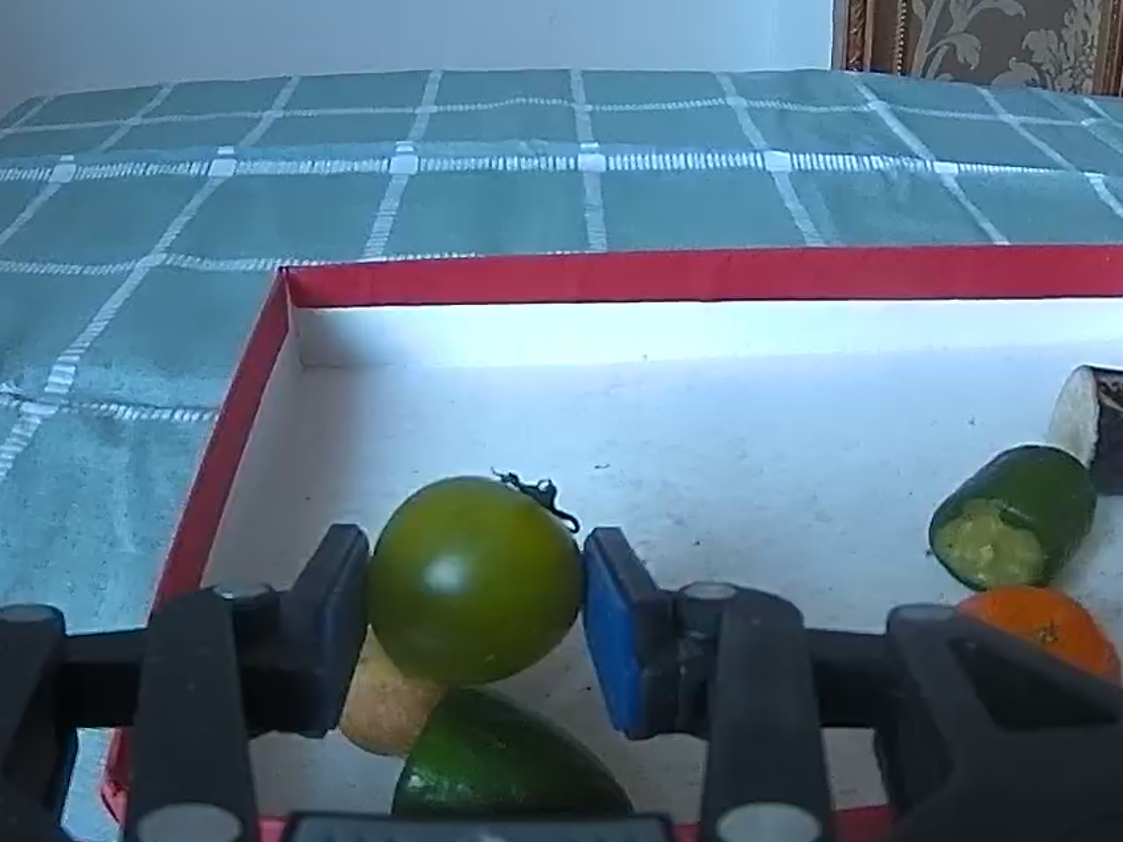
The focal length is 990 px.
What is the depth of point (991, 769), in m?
0.062
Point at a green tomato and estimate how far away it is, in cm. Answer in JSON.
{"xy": [476, 577], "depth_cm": 13.3}
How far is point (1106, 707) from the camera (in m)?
0.069
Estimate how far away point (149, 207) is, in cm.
44.0
